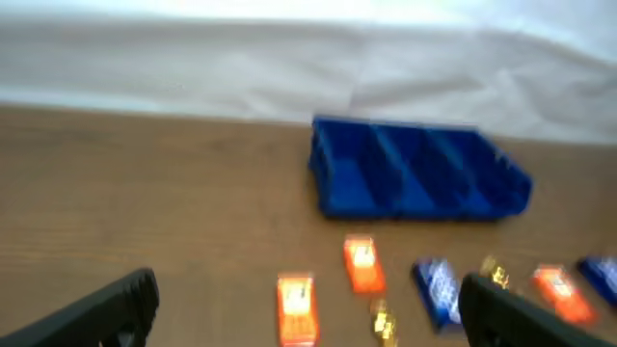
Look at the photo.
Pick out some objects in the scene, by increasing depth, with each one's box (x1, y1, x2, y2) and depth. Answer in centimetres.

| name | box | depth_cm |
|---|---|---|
| gold wrapped candy | [371, 299, 397, 347] | 32.0 |
| blue snack packet | [412, 258, 462, 333] | 34.1 |
| gold wrapped candy | [480, 256, 509, 289] | 39.8 |
| blue plastic tray | [309, 117, 532, 219] | 52.2 |

